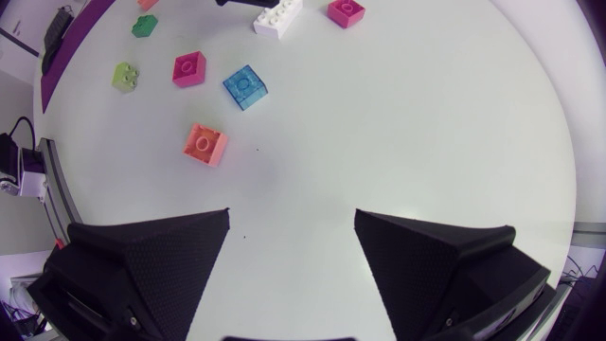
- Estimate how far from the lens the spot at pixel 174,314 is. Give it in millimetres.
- Approximately 56mm.
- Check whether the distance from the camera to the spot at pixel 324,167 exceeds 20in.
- Nope.
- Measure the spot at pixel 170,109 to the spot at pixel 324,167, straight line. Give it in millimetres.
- Approximately 179mm.
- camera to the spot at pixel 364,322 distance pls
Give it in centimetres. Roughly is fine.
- Approximately 17cm.
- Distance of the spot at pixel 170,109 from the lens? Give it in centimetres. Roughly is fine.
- Approximately 21cm.
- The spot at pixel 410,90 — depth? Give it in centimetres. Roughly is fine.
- Approximately 20cm.
